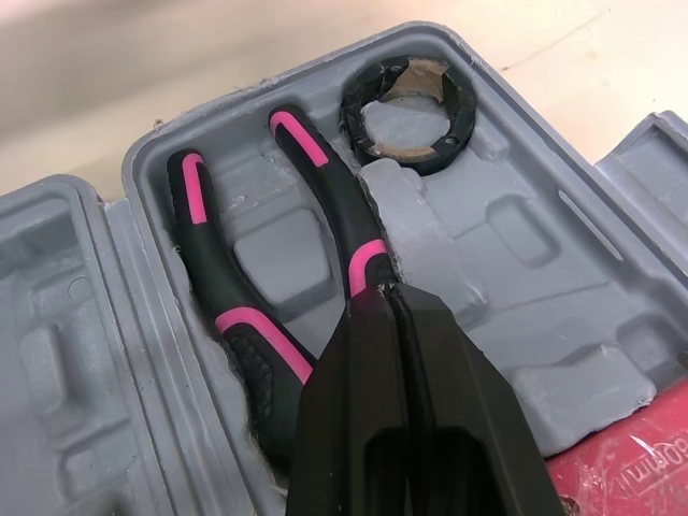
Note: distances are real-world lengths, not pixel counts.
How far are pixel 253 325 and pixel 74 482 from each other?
60mm

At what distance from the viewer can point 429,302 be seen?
85 mm

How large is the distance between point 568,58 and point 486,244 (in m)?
0.107

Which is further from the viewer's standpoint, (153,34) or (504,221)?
(153,34)

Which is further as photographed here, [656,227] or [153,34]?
[153,34]

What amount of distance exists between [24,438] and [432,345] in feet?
0.374

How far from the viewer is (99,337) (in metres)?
0.120

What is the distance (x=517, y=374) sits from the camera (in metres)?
0.103

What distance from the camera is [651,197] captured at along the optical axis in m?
0.114

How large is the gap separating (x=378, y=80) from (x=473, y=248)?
68 mm

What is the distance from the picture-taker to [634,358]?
4.21 inches

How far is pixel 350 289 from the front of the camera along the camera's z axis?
0.360ft

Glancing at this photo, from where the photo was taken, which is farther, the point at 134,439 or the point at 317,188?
the point at 317,188

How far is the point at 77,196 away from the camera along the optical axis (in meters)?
0.125

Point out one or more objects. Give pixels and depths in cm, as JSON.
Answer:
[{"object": "pliers", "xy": [339, 210], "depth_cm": 12.0}, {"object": "black tape roll", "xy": [355, 119], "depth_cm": 13.9}]

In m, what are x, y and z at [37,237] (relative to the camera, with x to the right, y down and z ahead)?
(-0.096, -0.007, 0.131)

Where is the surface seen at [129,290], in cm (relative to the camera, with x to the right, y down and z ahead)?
(-5.9, 0.9, 11.6)

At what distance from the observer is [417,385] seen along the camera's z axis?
63 mm
